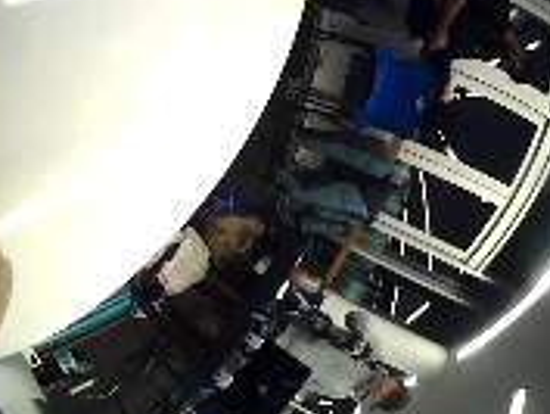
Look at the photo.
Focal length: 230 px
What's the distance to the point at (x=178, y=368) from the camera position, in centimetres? 231 centimetres.
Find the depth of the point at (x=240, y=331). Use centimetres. Somewhere near 96 centimetres.
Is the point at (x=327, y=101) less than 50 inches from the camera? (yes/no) no
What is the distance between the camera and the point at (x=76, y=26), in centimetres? 11 centimetres from the camera.
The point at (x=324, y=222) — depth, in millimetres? Depth: 1630 millimetres.
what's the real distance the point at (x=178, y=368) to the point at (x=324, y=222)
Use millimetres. About 2379 millimetres apart.
